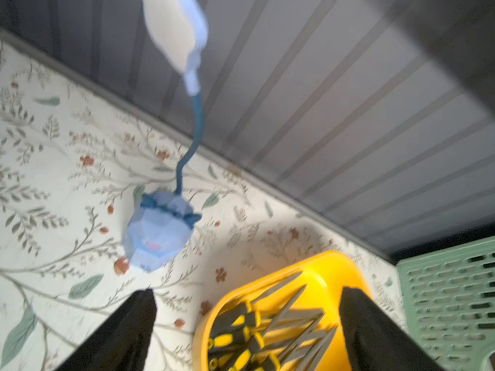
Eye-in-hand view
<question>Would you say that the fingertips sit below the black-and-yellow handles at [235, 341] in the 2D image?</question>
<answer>no</answer>
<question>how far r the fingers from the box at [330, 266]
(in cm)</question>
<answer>29.0 cm</answer>
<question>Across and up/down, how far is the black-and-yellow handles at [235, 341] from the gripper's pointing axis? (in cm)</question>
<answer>0.9 cm left / 19.9 cm down</answer>
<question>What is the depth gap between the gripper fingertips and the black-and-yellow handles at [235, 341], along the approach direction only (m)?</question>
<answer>0.095 m</answer>
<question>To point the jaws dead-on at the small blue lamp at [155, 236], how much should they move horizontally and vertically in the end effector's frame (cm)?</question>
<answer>7.5 cm left / 5.9 cm down</answer>
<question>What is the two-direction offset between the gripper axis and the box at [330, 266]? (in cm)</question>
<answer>12.2 cm right / 18.9 cm down</answer>
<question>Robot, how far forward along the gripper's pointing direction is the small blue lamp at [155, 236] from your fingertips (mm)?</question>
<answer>98 mm</answer>
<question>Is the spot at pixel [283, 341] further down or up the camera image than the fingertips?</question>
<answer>down</answer>
